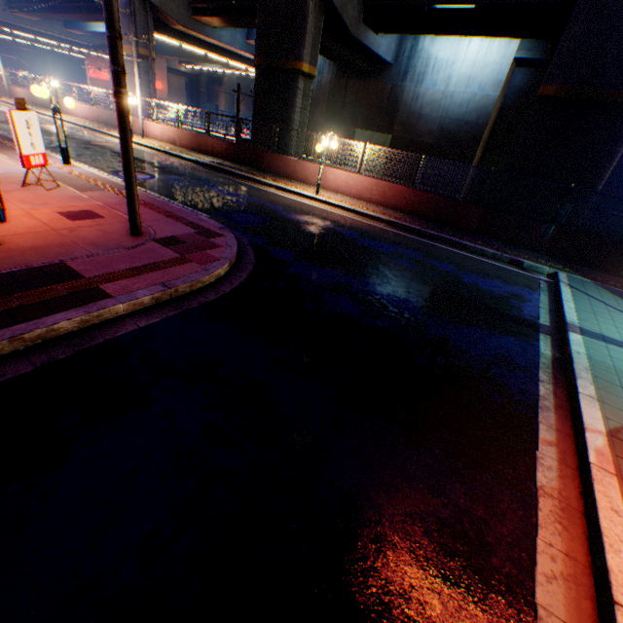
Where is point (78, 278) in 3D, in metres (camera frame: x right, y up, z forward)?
(-3.43, 0.48, 4.58)

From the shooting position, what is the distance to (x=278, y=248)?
7.71 meters

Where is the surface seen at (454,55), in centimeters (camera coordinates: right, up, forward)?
(884, 1584, 1931)

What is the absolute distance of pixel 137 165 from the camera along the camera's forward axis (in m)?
13.6

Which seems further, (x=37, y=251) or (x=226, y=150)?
(x=226, y=150)

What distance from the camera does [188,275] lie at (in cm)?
523

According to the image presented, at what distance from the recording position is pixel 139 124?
825 inches

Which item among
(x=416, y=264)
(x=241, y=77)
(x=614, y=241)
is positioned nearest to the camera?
(x=416, y=264)

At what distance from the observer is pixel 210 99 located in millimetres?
71500

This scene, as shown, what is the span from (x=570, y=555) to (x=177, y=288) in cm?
539

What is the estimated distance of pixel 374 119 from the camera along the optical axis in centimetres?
2308

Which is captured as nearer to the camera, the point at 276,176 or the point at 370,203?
the point at 370,203

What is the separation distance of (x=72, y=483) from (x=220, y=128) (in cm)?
3798

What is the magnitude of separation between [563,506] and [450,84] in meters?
24.4

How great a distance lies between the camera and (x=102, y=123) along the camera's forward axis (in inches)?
916

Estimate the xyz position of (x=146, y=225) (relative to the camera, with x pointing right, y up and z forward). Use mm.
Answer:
(-3679, 1921, 6945)

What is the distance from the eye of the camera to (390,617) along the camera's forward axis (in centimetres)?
206

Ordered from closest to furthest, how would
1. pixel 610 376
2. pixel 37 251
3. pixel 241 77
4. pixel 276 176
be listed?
pixel 610 376, pixel 37 251, pixel 276 176, pixel 241 77

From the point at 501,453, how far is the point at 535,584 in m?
1.22

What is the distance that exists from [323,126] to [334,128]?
1049 millimetres

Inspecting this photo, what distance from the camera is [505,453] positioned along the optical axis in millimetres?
3412

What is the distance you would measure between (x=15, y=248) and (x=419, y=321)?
6885 millimetres

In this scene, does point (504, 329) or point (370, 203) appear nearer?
point (504, 329)
